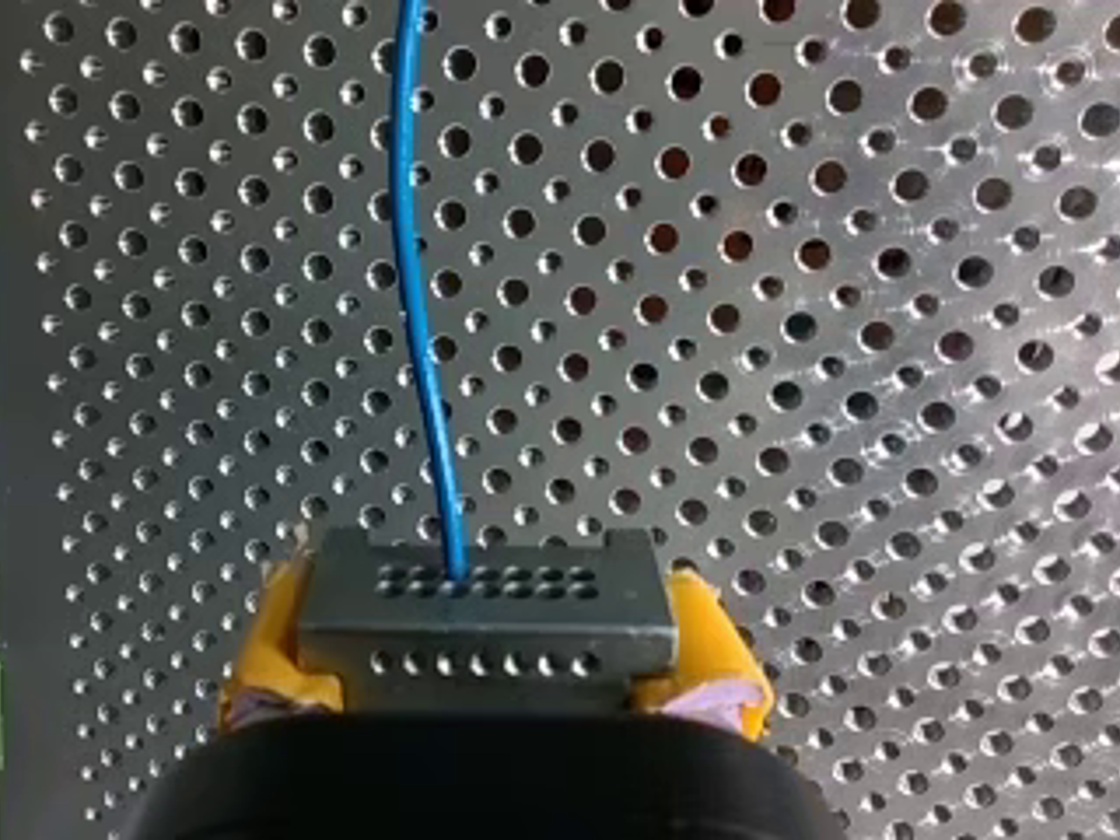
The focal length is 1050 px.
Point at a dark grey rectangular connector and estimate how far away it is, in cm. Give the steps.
Position in the image: (533, 638)
Edges: (302, 619), (670, 619)
Apparent size = 670 - 302 = 368 px
Physical size ≈ 3.9 cm
Depth = focal length * physical size / apparent size = 1050 * 3.9 / 368 = 11.1 cm
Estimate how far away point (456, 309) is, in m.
0.31
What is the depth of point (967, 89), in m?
0.26
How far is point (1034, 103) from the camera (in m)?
0.26
